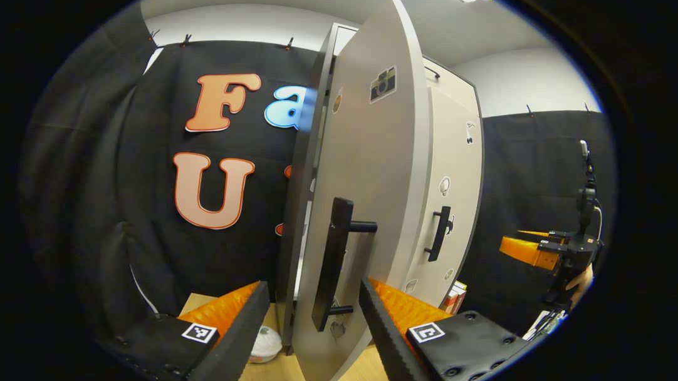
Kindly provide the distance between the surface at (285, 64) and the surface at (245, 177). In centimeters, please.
Roughly 57.8 cm.

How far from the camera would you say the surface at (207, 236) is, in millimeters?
Roughly 620 mm.

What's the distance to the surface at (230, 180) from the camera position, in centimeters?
Roughly 62.8 cm.

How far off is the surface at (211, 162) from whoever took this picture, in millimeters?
Roughly 598 mm.

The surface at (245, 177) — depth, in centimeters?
Roughly 64.7 cm.

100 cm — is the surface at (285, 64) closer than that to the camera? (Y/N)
Y.

